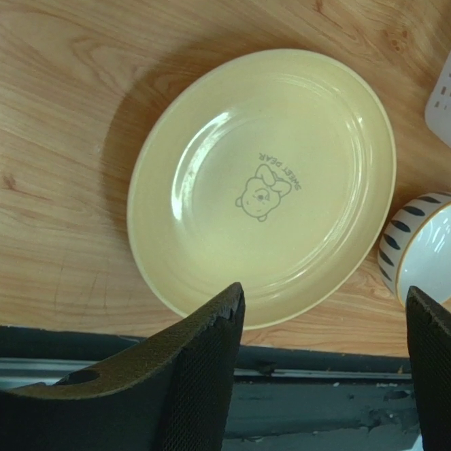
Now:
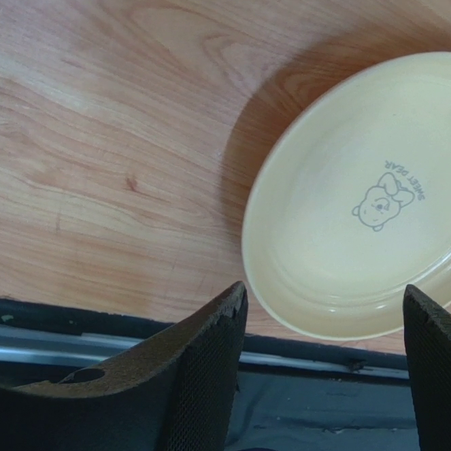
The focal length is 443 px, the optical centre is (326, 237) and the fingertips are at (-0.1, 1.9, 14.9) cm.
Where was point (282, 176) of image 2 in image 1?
[162, 167]
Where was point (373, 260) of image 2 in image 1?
[263, 251]
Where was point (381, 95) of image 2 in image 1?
[245, 92]
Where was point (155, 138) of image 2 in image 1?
[31, 135]
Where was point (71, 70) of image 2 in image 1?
out of view
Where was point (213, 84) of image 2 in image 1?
[86, 83]
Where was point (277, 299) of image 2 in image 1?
[178, 297]
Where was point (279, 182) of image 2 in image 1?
[159, 173]
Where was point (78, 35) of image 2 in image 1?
out of view
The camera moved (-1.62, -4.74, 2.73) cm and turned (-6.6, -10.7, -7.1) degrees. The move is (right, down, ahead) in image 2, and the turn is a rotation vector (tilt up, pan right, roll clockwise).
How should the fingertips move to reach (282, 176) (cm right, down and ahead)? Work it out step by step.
Same point in image 1: (162, 167)
Lens distortion: small
Corrected for the turn = (162, 167) rotated by (6.6, 10.7, 7.1) degrees = (260, 104)
Parallax in y = 104 - 176 = -72 px
Pixels from centre = 104 - 237 = -133 px
Depth = (focal length * move down - pixels from centre * move ahead) / parallax = (443 * (-4.74) - (-133) * 2.73) / (-72) = (-2099.82 - (-363.09)) / (-72) = -1736.73 / (-72) = 24.1 cm
Right of the camera = (x - centre x) * depth / focal length = (282 - 326) * 24.1 / 443 = -2.4 cm
Down from the camera = (y - centre y) * depth / focal length = (176 - 237) * 24.1 / 443 = -3.3 cm
Offset = (right, down, depth) - fingertips = (-2.4, -3.3, 24.1) - (-0.1, 1.9, 14.9) = (-2.3, -5.2, 9.2) cm
Between the fingers? no
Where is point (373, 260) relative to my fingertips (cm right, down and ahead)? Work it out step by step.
Same point in image 1: (263, 251)
Lens distortion: small
Corrected for the turn = (263, 251) rotated by (6.6, 10.7, 7.1) degrees = (348, 197)
Parallax in y = 197 - 260 = -63 px
Pixels from centre = 197 - 237 = -40 px
Depth = (focal length * move down - pixels from centre * move ahead) / parallax = (443 * (-4.74) - (-40) * 2.73) / (-63) = (-2099.82 - (-109.2)) / (-63) = -1990.62 / (-63) = 31.6 cm
Right of the camera = (x - centre x) * depth / focal length = (373 - 326) * 31.6 / 443 = 3.4 cm
Down from the camera = (y - centre y) * depth / focal length = (260 - 237) * 31.6 / 443 = 1.6 cm
Offset = (right, down, depth) - fingertips = (3.4, 1.6, 31.6) - (-0.1, 1.9, 14.9) = (3.5, -0.3, 16.7) cm
Between the fingers? no
